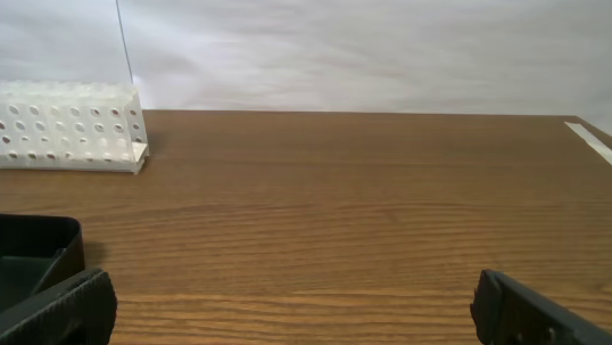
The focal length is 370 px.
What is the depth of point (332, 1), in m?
0.544
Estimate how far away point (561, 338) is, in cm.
6.7
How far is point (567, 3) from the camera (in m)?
0.556
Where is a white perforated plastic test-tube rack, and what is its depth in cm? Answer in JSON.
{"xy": [48, 124], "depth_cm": 42.5}
